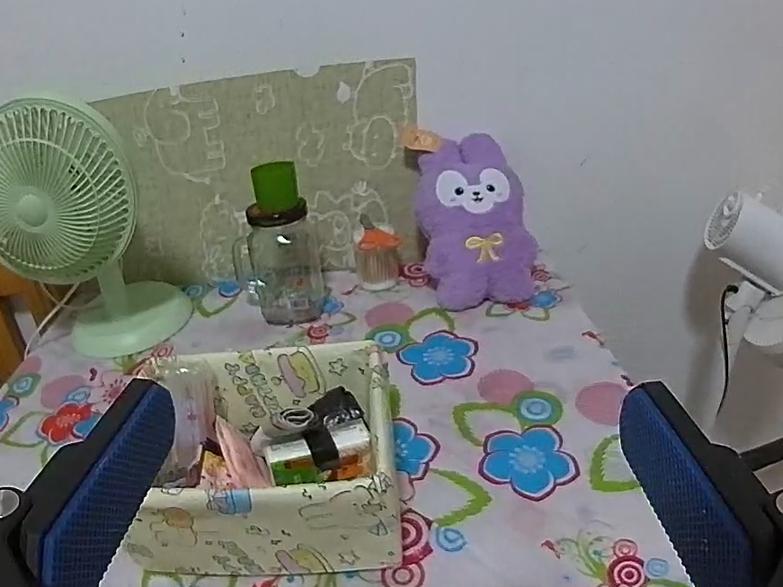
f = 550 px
Taking the purple plush rabbit located at 482,252 as the fixed target, in which direction, right or left, must the cream cartoon-print box located at 333,524 travel within the frame? Format: JSON Answer: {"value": "right"}
Is the purple plush rabbit located at 482,252 under 61 mm across? Format: JSON Answer: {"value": false}
On the screen, which way vertically is the purple plush rabbit located at 482,252 from the cream cartoon-print box located at 333,524? Up or down? Format: JSON Answer: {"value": "up"}
Destination is the cream cartoon-print box located at 333,524. Moving the purple plush rabbit located at 482,252 there: closer to the camera or farther from the camera? Format: JSON Answer: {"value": "closer"}
